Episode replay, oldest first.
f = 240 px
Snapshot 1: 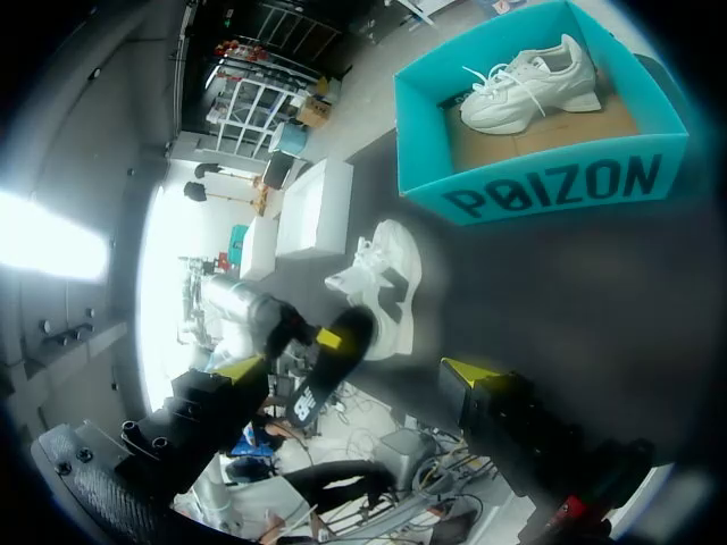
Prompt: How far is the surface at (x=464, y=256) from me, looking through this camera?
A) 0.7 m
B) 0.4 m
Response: B) 0.4 m

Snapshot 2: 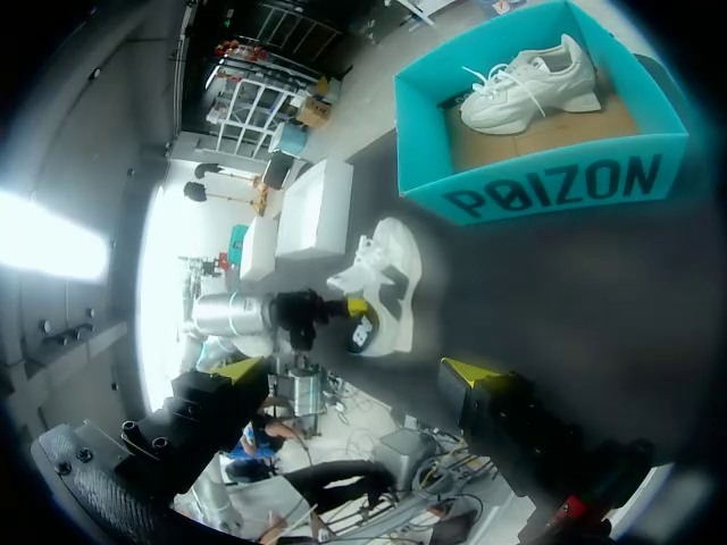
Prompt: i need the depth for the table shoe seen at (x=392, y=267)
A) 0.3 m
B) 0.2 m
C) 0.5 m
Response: C) 0.5 m

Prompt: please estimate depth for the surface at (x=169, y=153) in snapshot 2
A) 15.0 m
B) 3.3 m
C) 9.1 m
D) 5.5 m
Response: B) 3.3 m

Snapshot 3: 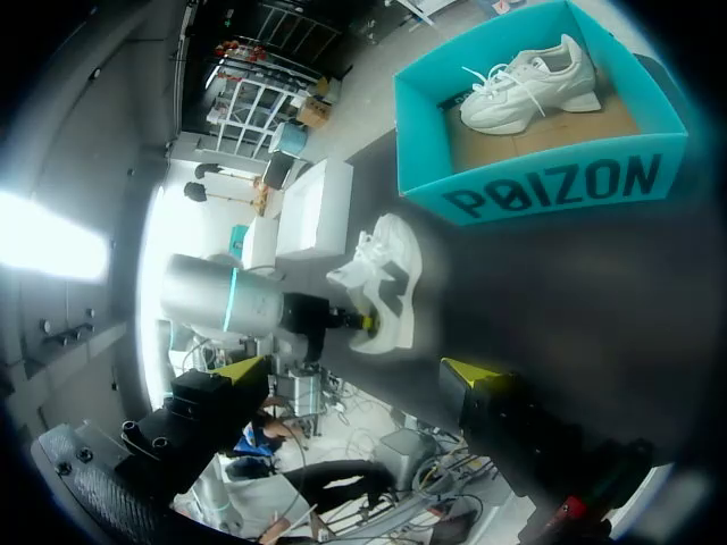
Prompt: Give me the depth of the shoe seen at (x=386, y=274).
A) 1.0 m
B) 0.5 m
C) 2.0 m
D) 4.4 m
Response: B) 0.5 m

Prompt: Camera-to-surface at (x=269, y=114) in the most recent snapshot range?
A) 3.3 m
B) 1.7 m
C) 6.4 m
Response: A) 3.3 m

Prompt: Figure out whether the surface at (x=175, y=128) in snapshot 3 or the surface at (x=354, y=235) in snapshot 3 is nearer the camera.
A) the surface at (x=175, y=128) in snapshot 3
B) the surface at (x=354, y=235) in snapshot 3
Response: B) the surface at (x=354, y=235) in snapshot 3

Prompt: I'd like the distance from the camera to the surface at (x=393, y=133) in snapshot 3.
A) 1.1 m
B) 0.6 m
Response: B) 0.6 m

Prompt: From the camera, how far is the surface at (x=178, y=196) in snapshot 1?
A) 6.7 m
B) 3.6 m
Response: B) 3.6 m

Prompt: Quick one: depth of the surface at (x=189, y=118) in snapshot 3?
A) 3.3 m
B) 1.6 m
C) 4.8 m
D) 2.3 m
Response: A) 3.3 m

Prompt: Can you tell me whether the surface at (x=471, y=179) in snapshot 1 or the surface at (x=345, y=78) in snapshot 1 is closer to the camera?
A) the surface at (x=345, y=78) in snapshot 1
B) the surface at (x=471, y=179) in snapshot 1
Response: B) the surface at (x=471, y=179) in snapshot 1

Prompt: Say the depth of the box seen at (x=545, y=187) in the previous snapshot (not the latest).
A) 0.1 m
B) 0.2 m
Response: B) 0.2 m

